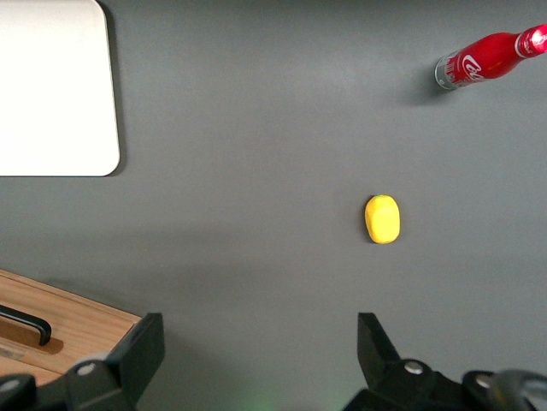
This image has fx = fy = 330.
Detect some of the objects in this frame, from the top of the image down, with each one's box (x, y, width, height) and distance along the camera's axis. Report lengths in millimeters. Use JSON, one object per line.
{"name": "white rectangular tray", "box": [0, 0, 120, 176], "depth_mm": 511}
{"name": "red bottle", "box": [435, 24, 112, 66], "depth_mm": 373}
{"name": "yellow oval object", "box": [364, 194, 36, 50], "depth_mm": 508}
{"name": "wooden drawer box", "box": [0, 270, 140, 115], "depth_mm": 527}

